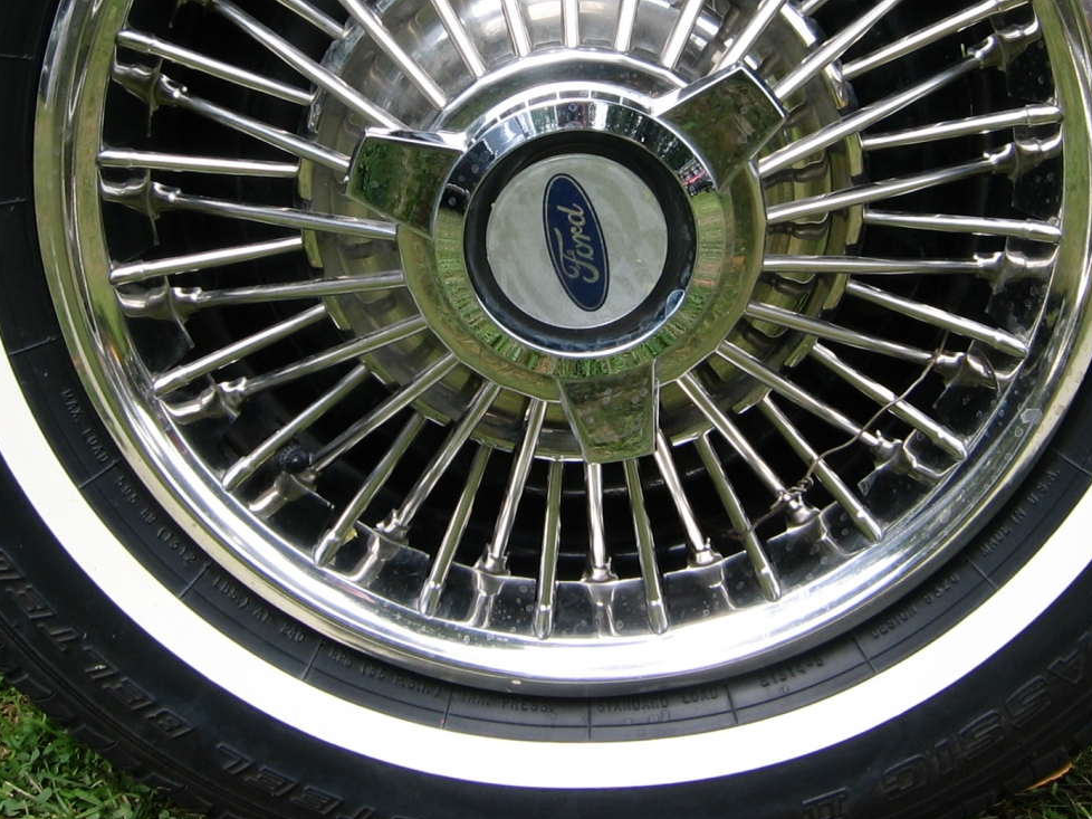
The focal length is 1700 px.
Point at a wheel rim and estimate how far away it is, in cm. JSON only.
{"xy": [653, 117], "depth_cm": 61.6}
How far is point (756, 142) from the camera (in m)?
0.619
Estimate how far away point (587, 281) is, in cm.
63.0
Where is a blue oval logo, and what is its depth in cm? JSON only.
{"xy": [576, 243], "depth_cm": 62.7}
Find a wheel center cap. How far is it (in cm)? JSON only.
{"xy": [583, 239], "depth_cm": 62.7}
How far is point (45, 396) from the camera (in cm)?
63.4
